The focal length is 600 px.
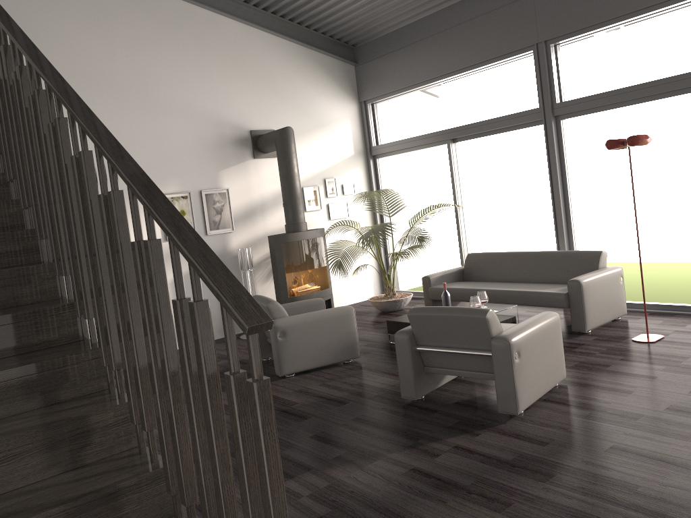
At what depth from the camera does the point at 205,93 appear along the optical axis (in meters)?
7.74

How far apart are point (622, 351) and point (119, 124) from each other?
5.84 meters

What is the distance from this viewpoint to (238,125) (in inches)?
315

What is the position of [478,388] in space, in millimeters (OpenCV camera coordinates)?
(1016, 1161, 4558)

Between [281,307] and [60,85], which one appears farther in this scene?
[281,307]

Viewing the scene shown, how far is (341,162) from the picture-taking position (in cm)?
908

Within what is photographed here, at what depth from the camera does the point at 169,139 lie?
24.3 ft

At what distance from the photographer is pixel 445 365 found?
170 inches

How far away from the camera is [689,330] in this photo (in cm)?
541

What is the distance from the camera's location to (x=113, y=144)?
201 centimetres

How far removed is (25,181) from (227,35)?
17.8 feet

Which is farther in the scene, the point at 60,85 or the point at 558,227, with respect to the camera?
the point at 558,227

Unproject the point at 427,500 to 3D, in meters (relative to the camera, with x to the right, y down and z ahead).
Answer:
(0.41, 1.32, 2.98)

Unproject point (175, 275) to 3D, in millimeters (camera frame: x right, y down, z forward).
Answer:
(-483, 113, 1701)

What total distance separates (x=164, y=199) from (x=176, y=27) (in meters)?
6.48

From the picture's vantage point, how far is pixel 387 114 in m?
9.71

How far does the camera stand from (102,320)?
235cm

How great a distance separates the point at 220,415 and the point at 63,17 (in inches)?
256

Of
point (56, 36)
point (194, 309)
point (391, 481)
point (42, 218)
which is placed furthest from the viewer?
point (56, 36)

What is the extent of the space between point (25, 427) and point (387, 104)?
8324 mm

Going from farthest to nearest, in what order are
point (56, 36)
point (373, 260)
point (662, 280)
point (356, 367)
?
point (373, 260)
point (662, 280)
point (56, 36)
point (356, 367)

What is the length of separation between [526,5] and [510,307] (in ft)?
11.7

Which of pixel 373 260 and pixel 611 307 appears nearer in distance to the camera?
pixel 611 307
